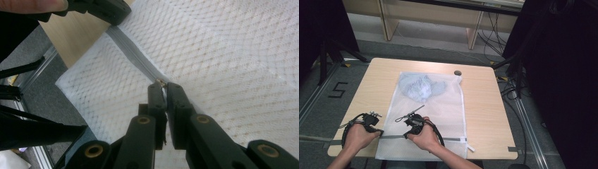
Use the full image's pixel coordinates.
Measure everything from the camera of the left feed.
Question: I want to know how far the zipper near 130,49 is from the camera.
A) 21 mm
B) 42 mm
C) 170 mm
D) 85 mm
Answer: C

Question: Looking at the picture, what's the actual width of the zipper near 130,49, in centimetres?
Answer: 1.6 cm

